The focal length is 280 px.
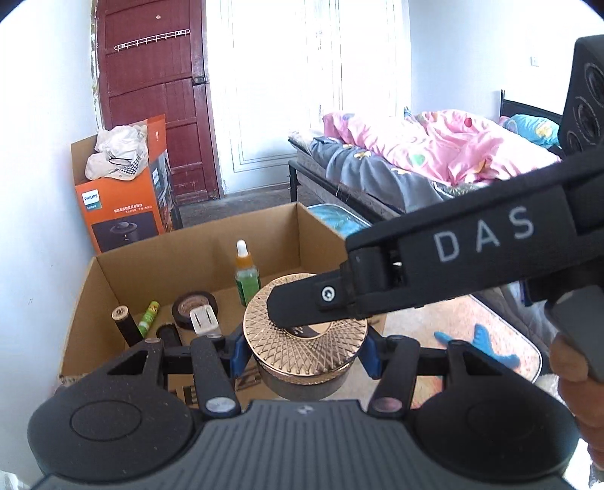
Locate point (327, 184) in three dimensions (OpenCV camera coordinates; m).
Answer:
(0.099, -0.301, 1.125)

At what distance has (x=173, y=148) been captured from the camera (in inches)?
70.49

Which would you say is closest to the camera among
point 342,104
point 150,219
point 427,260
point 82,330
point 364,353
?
point 427,260

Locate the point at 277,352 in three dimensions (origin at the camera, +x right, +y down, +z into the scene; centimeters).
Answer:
(-1.1, 3.9, 11.1)

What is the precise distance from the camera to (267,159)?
2.086 metres

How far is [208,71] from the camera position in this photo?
1.588 meters

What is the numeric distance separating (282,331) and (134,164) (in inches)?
50.10

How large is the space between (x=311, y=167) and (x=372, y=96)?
1.343 m

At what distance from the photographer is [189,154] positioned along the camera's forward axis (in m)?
1.861

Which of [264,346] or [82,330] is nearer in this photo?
[264,346]

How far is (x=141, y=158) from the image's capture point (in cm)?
100.6

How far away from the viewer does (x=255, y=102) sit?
1.825 meters

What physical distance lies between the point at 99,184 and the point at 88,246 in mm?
400

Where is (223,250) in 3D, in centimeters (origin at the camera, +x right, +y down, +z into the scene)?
(-11.6, -1.1, 39.7)

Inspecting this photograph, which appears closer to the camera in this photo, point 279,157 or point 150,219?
point 150,219

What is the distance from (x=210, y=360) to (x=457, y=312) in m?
0.377

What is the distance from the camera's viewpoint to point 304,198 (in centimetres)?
194.1

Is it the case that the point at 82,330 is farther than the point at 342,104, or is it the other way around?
the point at 342,104

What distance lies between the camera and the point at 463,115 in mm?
1048

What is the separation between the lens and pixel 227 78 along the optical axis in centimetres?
166.4

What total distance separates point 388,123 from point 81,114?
69.57 inches

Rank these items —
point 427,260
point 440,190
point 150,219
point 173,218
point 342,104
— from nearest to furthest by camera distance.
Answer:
1. point 427,260
2. point 440,190
3. point 150,219
4. point 173,218
5. point 342,104

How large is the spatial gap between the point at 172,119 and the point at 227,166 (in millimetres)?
567
